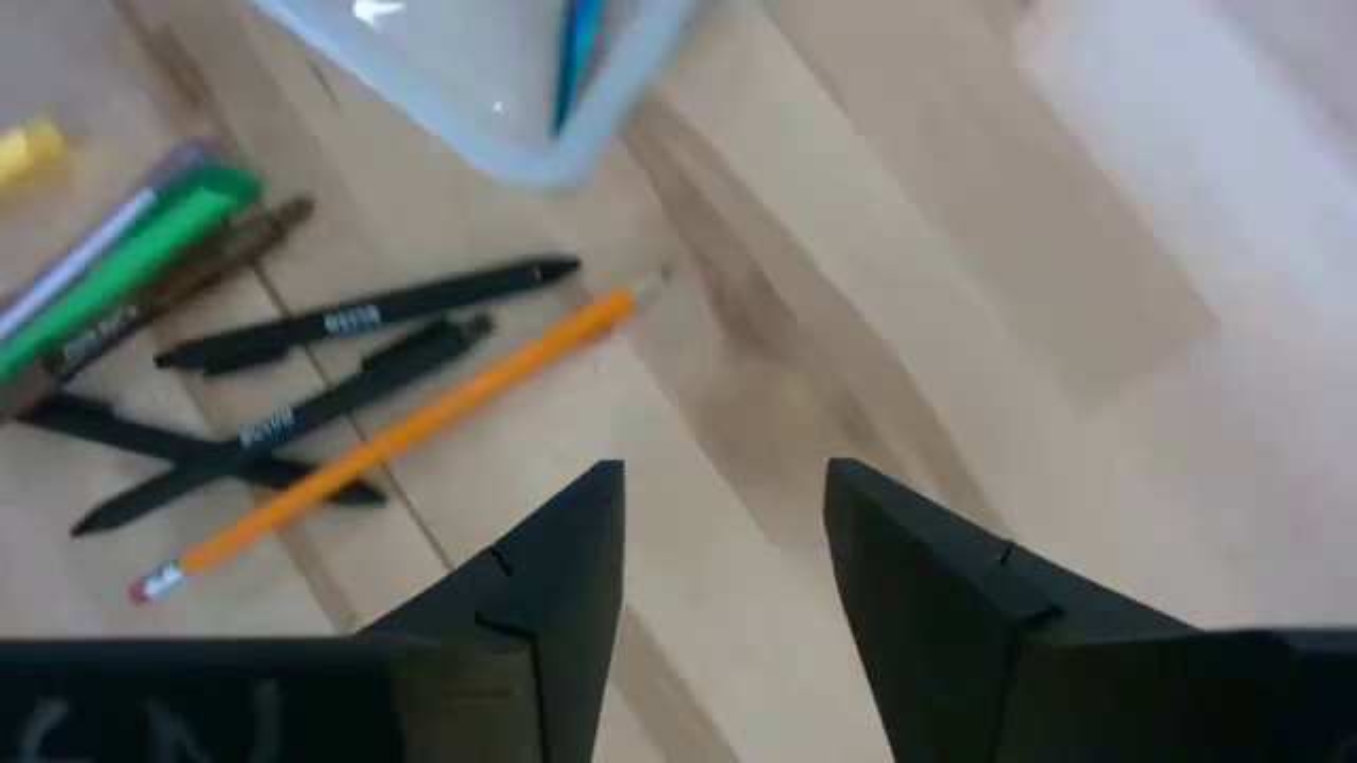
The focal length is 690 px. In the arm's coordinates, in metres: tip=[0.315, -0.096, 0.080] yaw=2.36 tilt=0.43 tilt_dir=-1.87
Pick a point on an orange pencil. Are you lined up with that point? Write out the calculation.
Orange pencil: pixel (609, 310)
Spot straight below the gripper: (779, 451)
Offset right in the image ≈ -0.047 m
Offset up in the image ≈ 0.040 m
Image right, in the arm's axes = (cos(yaw), sin(yaw)) = (cos(2.36), sin(2.36)) = (-0.710, 0.704)
Image up, in the arm's axes = (-sin(yaw), cos(yaw)) = (-0.704, -0.710)
Move = offset right × image right + offset up × image up = -0.047 × (-0.710, 0.704) + 0.040 × (-0.704, -0.710) = (0.005, -0.061) m
Target = tip + move = (0.315, -0.096) + (0.005, -0.061) = (0.320, -0.157) m
Length of the move = √(0.005² + (-0.061)²) = 0.061 m
Lined up (within 0.02 m)? 0.061 ≥ 0.02, so no
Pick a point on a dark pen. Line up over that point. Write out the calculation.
Dark pen: pixel (251, 346)
Spot straight below the gripper: (779, 451)
Offset right in the image ≈ -0.164 m
Offset up in the image ≈ 0.030 m
Image right, in the arm's axes = (cos(yaw), sin(yaw)) = (cos(2.36), sin(2.36)) = (-0.710, 0.704)
Image up, in the arm's axes = (-sin(yaw), cos(yaw)) = (-0.704, -0.710)
Move = offset right × image right + offset up × image up = -0.164 × (-0.710, 0.704) + 0.030 × (-0.704, -0.710) = (0.095, -0.137) m
Target = tip + move = (0.315, -0.096) + (0.095, -0.137) = (0.410, -0.233) m
Length of the move = √(0.095² + (-0.137)²) = 0.167 m
Lined up to begin with (within 0.02 m)? 0.167 ≥ 0.02, so no
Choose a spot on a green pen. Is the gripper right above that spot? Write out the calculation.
Green pen: pixel (215, 191)
Spot straight below the gripper: (779, 451)
Offset right in the image ≈ -0.176 m
Offset up in the image ≈ 0.080 m
Image right, in the arm's axes = (cos(yaw), sin(yaw)) = (cos(2.36), sin(2.36)) = (-0.710, 0.704)
Image up, in the arm's axes = (-sin(yaw), cos(yaw)) = (-0.704, -0.710)
Move = offset right × image right + offset up × image up = -0.176 × (-0.710, 0.704) + 0.080 × (-0.704, -0.710) = (0.069, -0.181) m
Target = tip + move = (0.315, -0.096) + (0.069, -0.181) = (0.384, -0.277) m
Length of the move = √(0.069² + (-0.181)²) = 0.194 m
Lined up (within 0.02 m)? 0.194 ≥ 0.02, so no
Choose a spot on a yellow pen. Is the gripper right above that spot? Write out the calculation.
Yellow pen: pixel (39, 151)
Spot straight below the gripper: (779, 451)
Offset right in the image ≈ -0.243 m
Offset up in the image ≈ 0.096 m
Image right, in the arm's axes = (cos(yaw), sin(yaw)) = (cos(2.36), sin(2.36)) = (-0.710, 0.704)
Image up, in the arm's axes = (-sin(yaw), cos(yaw)) = (-0.704, -0.710)
Move = offset right × image right + offset up × image up = -0.243 × (-0.710, 0.704) + 0.096 × (-0.704, -0.710) = (0.105, -0.239) m
Target = tip + move = (0.315, -0.096) + (0.105, -0.239) = (0.420, -0.335) m
Length of the move = √(0.105² + (-0.239)²) = 0.261 m
Lined up (within 0.02 m)? 0.261 ≥ 0.02, so no
